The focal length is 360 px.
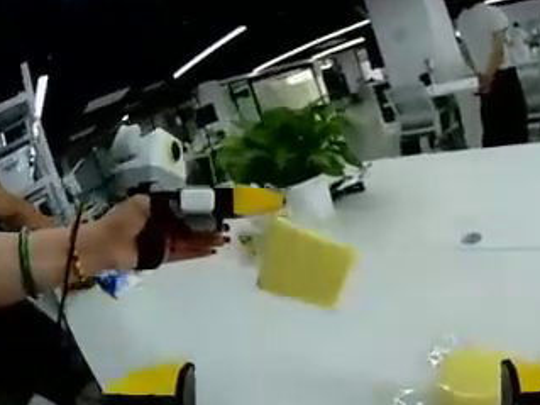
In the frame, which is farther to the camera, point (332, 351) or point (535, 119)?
point (535, 119)

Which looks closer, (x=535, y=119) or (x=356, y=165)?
(x=356, y=165)

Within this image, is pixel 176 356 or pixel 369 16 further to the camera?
pixel 369 16

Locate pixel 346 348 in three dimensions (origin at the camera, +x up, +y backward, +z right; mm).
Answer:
(-201, -456, 99)

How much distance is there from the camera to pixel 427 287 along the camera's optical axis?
50.5 centimetres

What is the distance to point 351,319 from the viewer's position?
20.25 inches

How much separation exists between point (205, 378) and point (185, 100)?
6134mm

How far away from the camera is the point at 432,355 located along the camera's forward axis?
373 mm

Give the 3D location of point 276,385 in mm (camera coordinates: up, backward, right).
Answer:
(-246, -440, -1)

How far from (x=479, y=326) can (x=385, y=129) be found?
4721mm

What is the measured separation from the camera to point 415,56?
4853 mm

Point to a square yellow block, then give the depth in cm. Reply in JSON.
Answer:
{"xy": [305, 263], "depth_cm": 33.2}

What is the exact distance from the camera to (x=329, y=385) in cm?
40.2

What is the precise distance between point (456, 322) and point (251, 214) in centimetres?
30.2

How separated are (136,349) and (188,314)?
0.472ft

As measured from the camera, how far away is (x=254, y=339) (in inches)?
22.13

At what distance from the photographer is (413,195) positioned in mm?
885

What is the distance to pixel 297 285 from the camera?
1.101 feet
